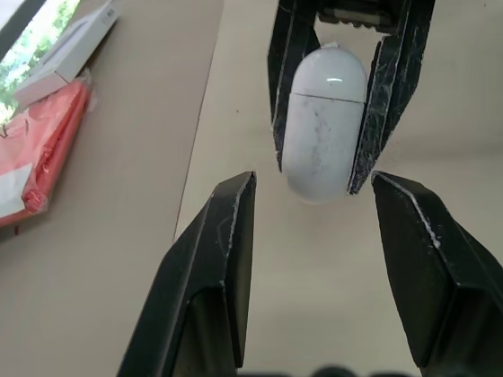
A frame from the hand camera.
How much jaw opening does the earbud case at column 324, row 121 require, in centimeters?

2.1 centimeters

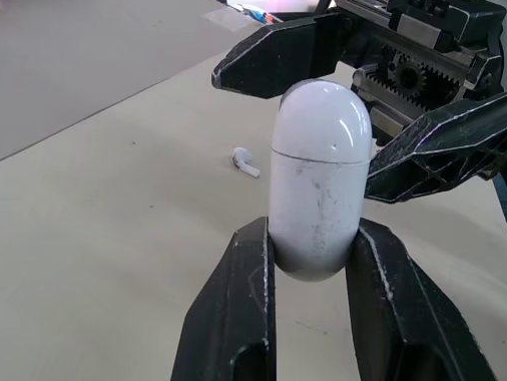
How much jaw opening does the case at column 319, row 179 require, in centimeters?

2.0 centimeters

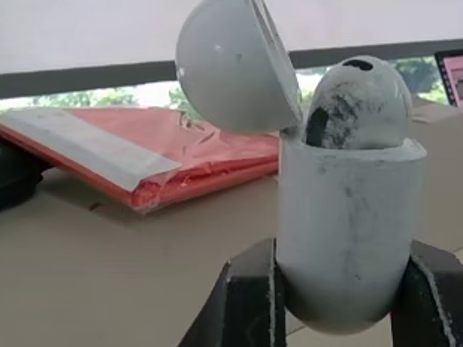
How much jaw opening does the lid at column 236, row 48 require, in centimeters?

1.5 centimeters

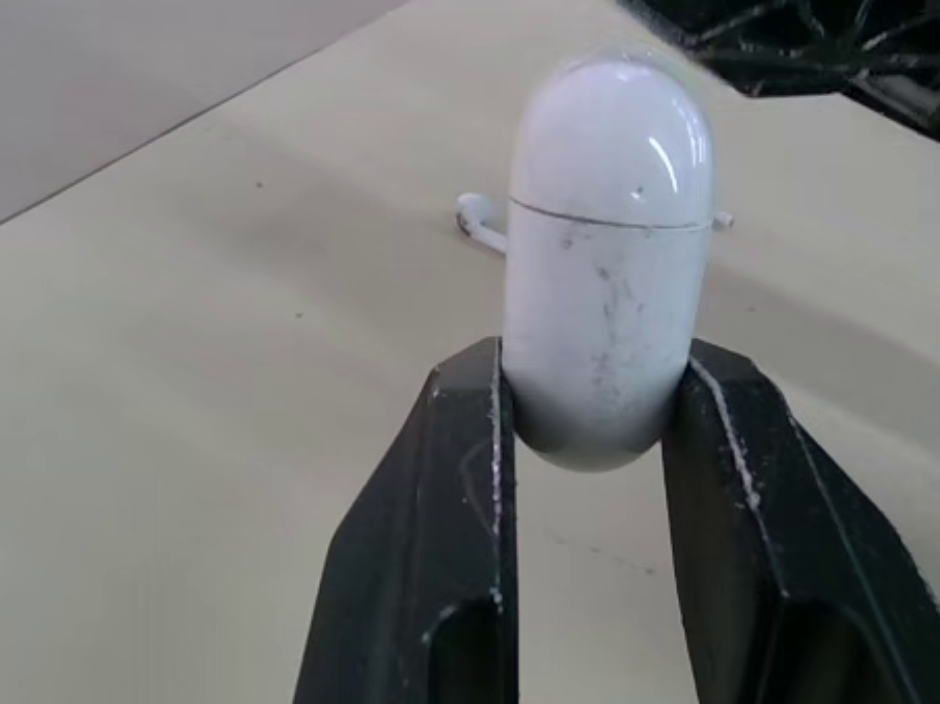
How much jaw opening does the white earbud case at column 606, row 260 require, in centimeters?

2.0 centimeters

